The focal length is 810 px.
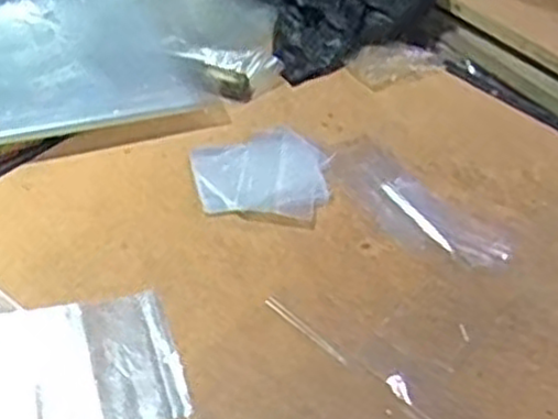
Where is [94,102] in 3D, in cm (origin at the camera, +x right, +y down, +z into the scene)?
(-17.0, -9.8, 73.7)

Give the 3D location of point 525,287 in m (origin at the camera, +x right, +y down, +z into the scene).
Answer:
(0.201, 0.064, 0.675)

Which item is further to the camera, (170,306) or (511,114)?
(511,114)

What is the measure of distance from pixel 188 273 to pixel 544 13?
514 mm

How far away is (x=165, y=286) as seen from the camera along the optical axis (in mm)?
636

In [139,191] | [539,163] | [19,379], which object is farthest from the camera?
[539,163]

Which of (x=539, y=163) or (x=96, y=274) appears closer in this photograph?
(x=96, y=274)

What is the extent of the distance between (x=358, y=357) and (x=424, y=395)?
5.4 cm

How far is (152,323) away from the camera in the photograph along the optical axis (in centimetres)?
60.3

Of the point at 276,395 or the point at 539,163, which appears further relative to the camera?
the point at 539,163

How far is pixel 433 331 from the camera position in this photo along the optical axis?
62.9 centimetres

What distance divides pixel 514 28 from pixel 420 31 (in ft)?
0.313

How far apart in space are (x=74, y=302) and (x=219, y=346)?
0.384 ft

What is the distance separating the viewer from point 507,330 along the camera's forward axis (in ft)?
2.098

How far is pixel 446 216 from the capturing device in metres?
0.723

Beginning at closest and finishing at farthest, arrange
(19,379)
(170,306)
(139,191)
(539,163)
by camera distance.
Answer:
(19,379)
(170,306)
(139,191)
(539,163)

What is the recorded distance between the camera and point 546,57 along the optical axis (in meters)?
0.868

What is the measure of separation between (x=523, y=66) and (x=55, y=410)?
24.14 inches

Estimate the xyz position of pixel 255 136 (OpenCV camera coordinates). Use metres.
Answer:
(-0.022, -0.068, 0.762)

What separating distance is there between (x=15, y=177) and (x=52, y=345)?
0.179 meters

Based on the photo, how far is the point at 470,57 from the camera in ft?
3.096

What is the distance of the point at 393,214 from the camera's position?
714 millimetres

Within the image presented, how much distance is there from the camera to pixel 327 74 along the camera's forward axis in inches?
33.34
